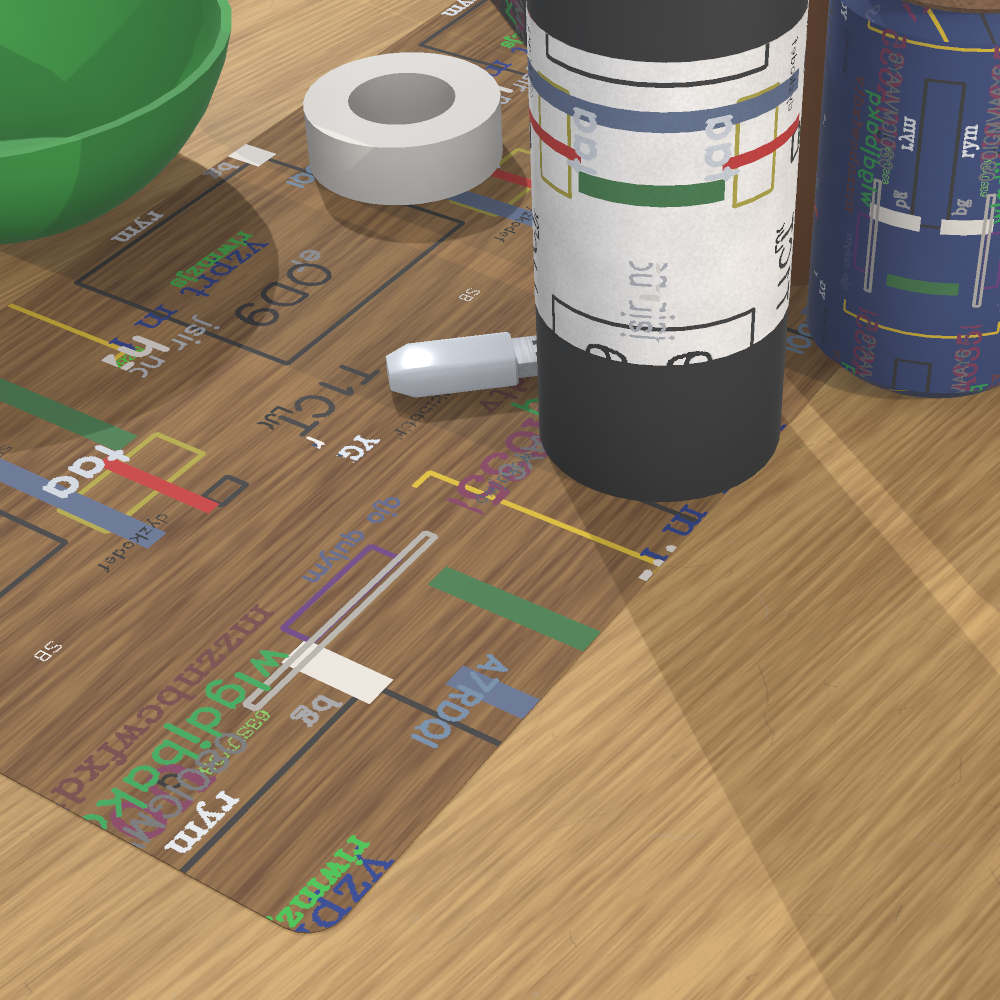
Is the plug near <461, 364> less than 0.7 m out from the lens? (Y/N)
Answer:
Y
Now find how far point <812, 4> is from the plug near <461, 364>. Reply in plain English.
Answer:
That's roughly 0.124 m.
What distance is point <554, 117> from the camera at? Reply in plain English.
Answer:
Approximately 0.429 m.
From this vantage point, how far off is point <485, 557>? Reply in plain English.
Answer:
It's roughly 0.467 m from the lens.
Is it more than 0.23 m from the camera to point <63, 173>? (Y/N)
Answer:
Y
Who's farther from the camera here, point <670, 57> or point <809, 202>? Reply in plain English.
Answer:
Point <809, 202>, I'd say.
Which has the larger depth value, point <812, 4> or point <520, 27>? Reply in plain English.
Answer:
That's point <520, 27>.
Checking: how far is point <554, 117> from point <809, 202>? Reply in plain English.
Answer:
Looks like 0.125 m.
